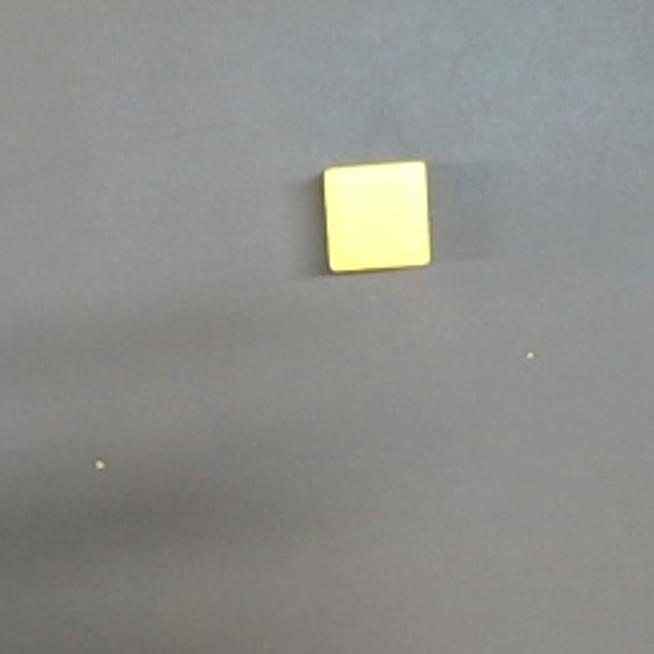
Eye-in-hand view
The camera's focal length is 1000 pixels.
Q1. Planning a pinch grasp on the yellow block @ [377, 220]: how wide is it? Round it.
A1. 5 cm

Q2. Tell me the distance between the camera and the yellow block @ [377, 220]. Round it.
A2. 48 cm

